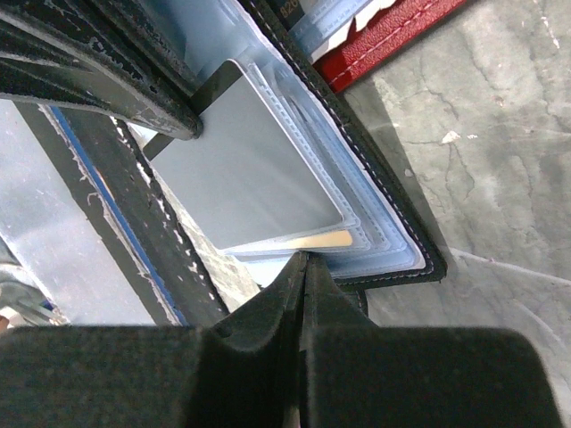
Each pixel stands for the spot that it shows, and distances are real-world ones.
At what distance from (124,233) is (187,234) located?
75 mm

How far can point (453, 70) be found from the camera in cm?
9.0

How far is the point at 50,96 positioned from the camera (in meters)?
0.118

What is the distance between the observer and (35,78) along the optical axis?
116mm

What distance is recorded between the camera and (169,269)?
0.266m

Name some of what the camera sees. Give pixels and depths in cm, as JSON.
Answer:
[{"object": "red-edged holder", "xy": [384, 36], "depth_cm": 9.1}, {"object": "grey credit card", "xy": [242, 174], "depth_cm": 14.2}]

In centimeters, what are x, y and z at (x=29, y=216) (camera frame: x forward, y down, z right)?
(43.2, 0.2, -26.7)

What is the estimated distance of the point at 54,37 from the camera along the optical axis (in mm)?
85

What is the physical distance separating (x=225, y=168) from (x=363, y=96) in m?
0.059

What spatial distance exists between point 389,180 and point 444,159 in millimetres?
17

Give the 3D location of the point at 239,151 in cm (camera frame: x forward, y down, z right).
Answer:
(13.6, -2.2, -1.5)

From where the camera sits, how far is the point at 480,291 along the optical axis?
11.6 centimetres

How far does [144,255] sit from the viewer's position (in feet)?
0.920

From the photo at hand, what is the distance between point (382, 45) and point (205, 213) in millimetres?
105

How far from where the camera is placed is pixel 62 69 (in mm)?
108

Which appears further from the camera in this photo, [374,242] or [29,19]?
[374,242]

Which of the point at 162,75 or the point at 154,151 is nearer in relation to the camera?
the point at 162,75

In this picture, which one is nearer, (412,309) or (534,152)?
(534,152)
